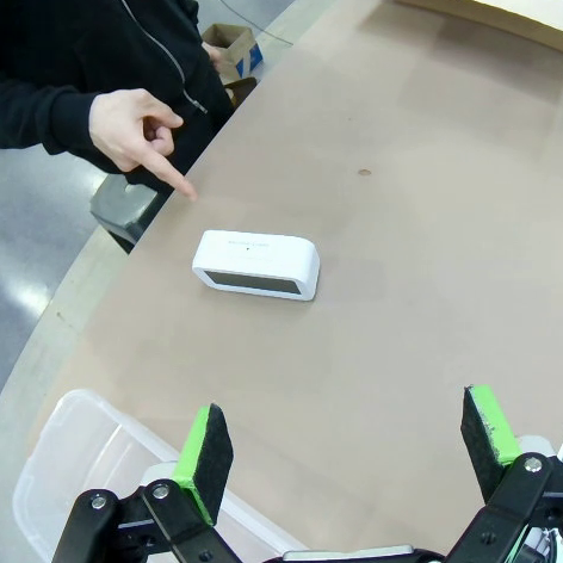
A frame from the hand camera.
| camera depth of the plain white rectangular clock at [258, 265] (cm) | 45.0 |
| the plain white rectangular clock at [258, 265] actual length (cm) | 14.0 |
